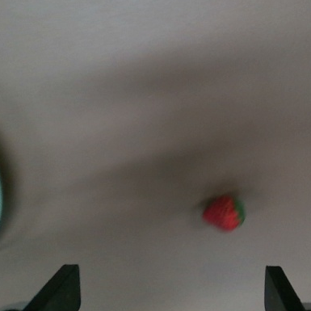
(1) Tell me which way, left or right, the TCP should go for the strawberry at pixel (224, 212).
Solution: Right
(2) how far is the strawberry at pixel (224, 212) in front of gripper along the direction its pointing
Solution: Approx. 0.117 m
